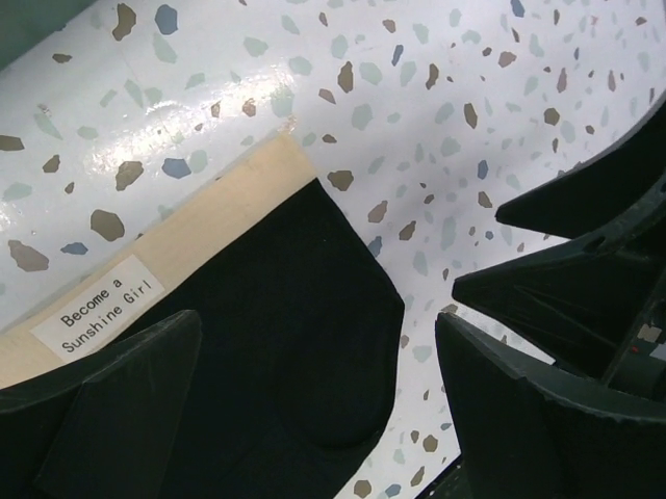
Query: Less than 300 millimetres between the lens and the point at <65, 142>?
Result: Yes
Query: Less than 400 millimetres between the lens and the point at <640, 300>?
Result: Yes
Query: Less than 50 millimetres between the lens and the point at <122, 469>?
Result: No
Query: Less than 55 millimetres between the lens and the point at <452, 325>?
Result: No
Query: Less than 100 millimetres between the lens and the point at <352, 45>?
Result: No
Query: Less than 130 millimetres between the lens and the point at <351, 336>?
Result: No
